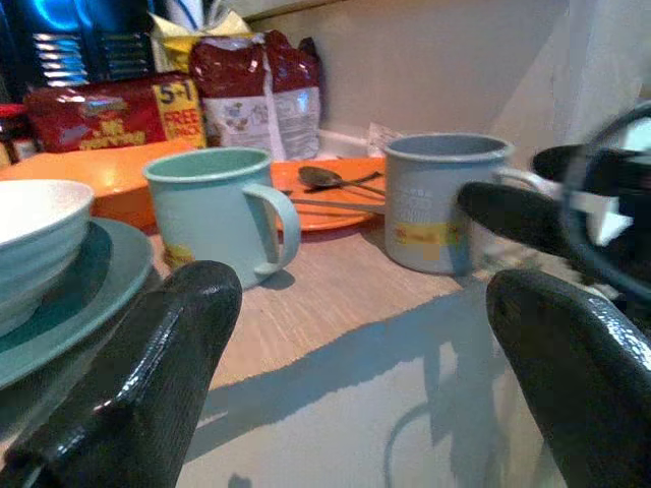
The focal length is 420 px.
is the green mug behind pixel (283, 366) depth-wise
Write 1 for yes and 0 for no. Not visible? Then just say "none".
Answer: 1.
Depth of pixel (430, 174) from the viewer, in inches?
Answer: Roughly 9.6 in.
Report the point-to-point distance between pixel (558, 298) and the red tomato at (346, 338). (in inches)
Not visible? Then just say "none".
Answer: none
